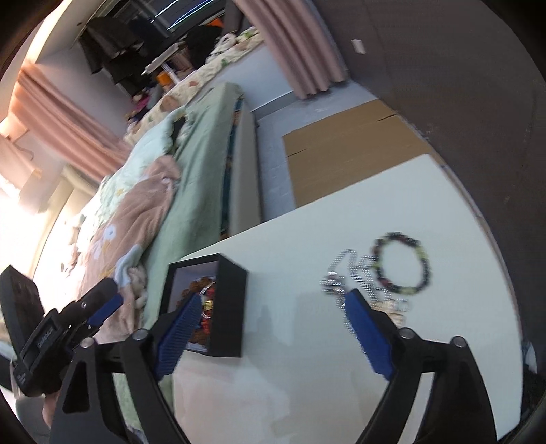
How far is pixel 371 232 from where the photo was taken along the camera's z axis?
217 millimetres

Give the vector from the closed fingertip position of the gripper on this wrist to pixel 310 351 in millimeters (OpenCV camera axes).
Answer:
(38, 84, 59)

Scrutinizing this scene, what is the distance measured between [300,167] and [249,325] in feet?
3.013

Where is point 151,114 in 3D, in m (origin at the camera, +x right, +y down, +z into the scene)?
(-1.052, -1.031, 1.370)

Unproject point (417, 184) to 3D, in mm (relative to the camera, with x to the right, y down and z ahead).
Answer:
(177, -60, 206)

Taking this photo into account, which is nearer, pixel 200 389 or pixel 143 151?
pixel 200 389

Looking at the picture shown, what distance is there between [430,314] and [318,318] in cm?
11.7

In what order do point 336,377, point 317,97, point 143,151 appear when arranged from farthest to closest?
1. point 317,97
2. point 143,151
3. point 336,377

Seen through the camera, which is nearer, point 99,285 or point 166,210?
point 99,285

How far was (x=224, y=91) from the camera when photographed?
1.040 meters

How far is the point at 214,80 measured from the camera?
1239mm

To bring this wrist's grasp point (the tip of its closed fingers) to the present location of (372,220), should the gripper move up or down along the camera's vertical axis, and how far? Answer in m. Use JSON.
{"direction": "up", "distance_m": 0.052}

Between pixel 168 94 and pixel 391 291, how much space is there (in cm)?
186.8

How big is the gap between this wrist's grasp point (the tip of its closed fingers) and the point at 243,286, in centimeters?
14.0

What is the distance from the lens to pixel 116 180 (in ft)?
3.067

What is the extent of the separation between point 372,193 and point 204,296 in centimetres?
25.1

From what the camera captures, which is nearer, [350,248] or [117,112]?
[350,248]

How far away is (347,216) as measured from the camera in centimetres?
24.2

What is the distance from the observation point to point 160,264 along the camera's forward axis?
0.409 m

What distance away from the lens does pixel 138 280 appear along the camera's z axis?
1.261 feet

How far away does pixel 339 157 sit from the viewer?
0.921 meters

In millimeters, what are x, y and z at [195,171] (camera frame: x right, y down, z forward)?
(-228, -184, 571)

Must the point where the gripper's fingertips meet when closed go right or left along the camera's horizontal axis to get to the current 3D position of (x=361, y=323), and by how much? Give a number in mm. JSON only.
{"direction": "right", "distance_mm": 40}

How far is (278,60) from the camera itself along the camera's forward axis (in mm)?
1046

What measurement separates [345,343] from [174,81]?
6.421 ft

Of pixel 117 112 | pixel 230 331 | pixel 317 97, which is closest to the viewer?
pixel 230 331

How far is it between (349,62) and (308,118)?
1.872 feet
